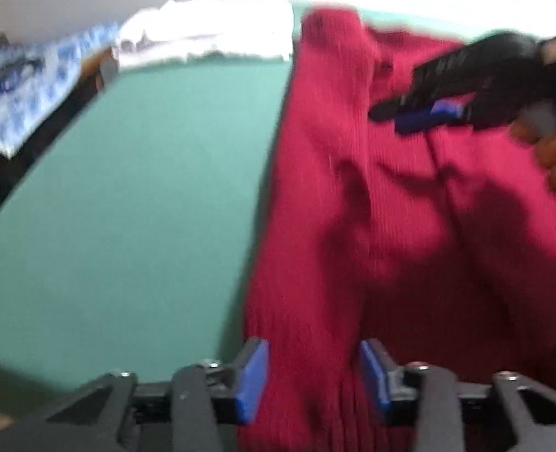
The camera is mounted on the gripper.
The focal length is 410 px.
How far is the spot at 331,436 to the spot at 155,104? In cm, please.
33.0 cm.
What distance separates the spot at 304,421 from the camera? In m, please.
0.174 m.
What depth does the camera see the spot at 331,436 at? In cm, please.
16.8 cm.
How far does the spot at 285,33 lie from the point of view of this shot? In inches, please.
18.5 in.
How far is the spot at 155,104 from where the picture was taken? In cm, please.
37.5 cm.
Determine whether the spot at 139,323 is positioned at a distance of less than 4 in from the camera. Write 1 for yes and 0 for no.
0
